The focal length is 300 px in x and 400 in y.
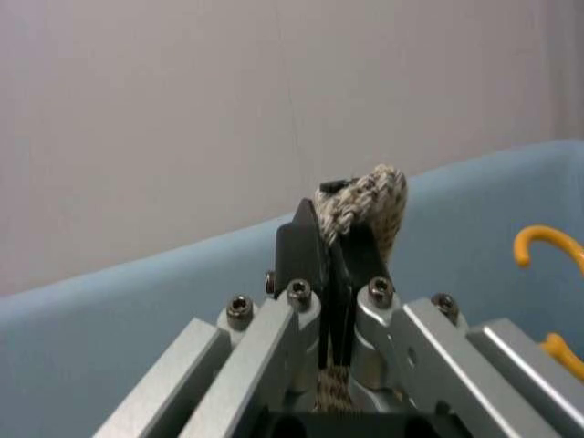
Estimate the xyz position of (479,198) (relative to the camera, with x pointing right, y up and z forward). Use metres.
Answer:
(0.425, 0.036, 0.652)

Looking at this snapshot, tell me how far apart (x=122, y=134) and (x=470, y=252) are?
798 millimetres

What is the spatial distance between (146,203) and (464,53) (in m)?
0.848

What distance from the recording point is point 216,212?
28.16 inches

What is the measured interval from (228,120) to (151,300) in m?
0.343

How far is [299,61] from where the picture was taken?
2.370 ft

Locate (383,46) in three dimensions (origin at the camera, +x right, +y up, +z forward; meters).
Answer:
(0.241, 0.328, 0.745)

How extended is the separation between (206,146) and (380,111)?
0.440 m

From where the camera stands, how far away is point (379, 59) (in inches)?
29.42

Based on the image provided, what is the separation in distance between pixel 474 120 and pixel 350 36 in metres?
0.374

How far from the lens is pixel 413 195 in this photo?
25.55 inches

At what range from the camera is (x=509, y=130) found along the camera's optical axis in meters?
0.794

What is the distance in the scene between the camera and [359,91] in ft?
2.458

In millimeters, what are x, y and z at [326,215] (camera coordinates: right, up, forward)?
(15, 1, 121)

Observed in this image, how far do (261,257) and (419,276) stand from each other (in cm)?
34.6

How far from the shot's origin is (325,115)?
29.29 inches

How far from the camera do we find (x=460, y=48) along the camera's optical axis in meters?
0.766

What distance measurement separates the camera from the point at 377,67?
749 millimetres
